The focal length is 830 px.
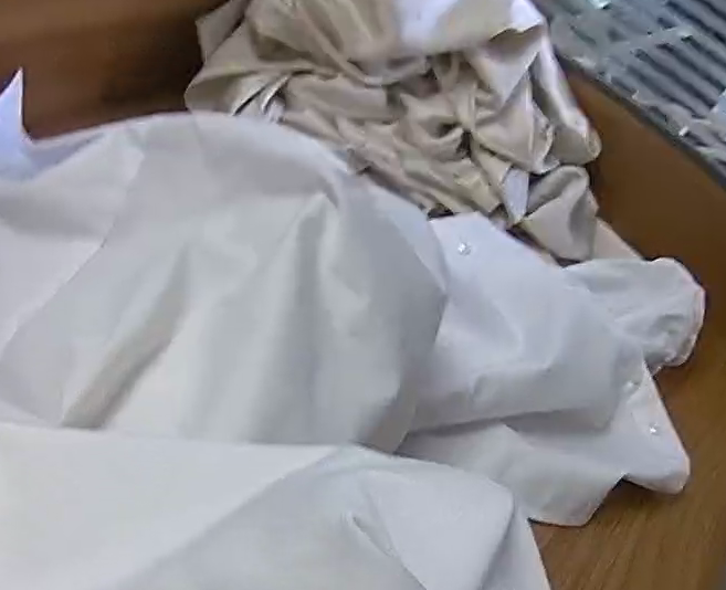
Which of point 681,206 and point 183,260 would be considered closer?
point 183,260

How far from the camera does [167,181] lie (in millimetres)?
494

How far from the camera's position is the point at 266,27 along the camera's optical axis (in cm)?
69.2

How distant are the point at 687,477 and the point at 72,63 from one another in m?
0.56

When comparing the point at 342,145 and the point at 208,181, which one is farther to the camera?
the point at 342,145

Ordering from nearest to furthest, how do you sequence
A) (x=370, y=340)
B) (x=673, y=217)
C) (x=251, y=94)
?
(x=370, y=340) → (x=251, y=94) → (x=673, y=217)

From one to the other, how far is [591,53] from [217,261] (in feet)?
1.79

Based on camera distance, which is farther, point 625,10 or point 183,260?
point 625,10

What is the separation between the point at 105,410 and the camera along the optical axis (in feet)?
1.30

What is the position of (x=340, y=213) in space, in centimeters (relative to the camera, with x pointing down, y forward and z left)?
(-4.2, 42.6, 1.1)

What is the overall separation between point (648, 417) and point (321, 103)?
1.201 feet

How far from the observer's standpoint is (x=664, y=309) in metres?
0.67

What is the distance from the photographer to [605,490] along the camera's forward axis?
1.686ft

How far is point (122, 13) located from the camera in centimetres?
63.8

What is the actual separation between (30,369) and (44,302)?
0.246ft

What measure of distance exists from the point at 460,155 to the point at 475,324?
19.8cm

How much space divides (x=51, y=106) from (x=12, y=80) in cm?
5.5

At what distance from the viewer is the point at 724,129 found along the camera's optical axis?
768 millimetres

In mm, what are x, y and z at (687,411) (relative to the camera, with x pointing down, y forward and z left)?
(90, 662, -273)

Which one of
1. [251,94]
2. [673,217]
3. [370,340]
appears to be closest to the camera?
[370,340]

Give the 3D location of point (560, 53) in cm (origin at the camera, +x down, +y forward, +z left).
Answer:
(-25.6, 82.8, -20.0)

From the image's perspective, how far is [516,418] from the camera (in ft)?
1.75

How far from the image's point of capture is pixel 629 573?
493 mm
